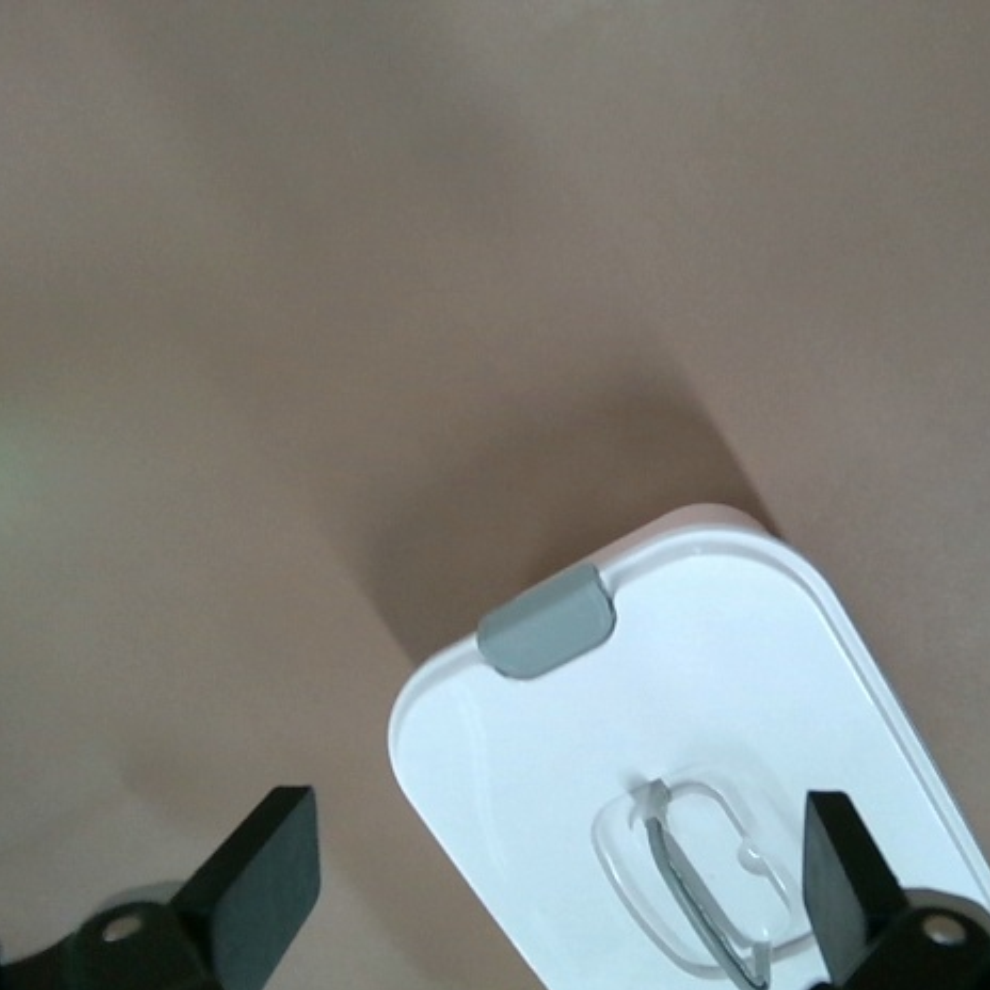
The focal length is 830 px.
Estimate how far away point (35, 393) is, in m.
0.535
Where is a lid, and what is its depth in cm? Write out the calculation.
Pixel: (613, 756)
Edge pixels: (499, 923), (897, 703)
Apparent span = sqrt((897 - 499)^2 + (923 - 703)^2) = 455 px
Real span: about 23.7 cm
Depth = focal length * real span / apparent span = 830 * 23.7 / 455 = 43.2 cm
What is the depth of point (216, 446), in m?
0.533
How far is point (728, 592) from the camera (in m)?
0.363
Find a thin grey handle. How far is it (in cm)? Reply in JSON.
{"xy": [749, 980], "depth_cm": 38.8}
